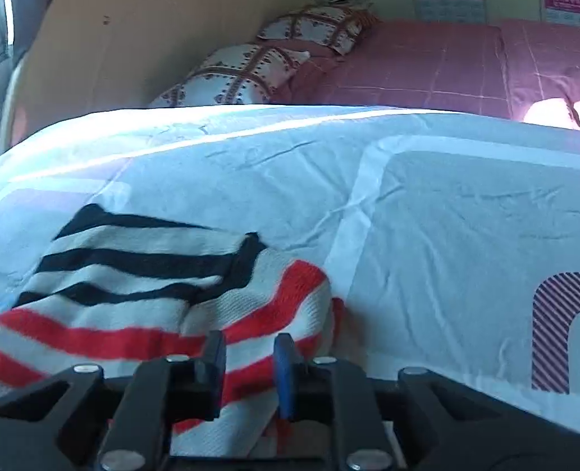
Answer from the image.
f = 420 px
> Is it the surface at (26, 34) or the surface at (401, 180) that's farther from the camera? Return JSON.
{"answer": "surface at (26, 34)"}
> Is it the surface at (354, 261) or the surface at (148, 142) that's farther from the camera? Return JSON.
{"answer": "surface at (148, 142)"}
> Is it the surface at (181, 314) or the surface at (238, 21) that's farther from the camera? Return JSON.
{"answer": "surface at (238, 21)"}
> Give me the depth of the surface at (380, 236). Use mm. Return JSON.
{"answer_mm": 310}
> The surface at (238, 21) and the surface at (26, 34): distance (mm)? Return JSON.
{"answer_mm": 1002}
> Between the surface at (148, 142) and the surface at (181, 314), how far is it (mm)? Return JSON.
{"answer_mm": 355}
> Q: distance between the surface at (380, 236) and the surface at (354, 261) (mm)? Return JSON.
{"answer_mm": 31}
